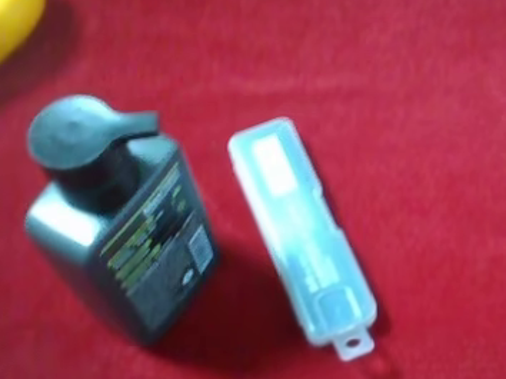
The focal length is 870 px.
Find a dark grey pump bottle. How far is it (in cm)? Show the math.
Position in the image: (119, 223)
Edge pixels: (53, 263), (182, 156)
Size in the image = √((182 − 53)² + (263 − 156)²) = 168 px
True size ≈ 6.7 cm
Depth = focal length × true size / size in the image = 870 × 6.7 / 168 = 34.7 cm
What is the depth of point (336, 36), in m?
0.513
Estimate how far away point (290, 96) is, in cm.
49.4
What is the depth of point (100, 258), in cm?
34.6
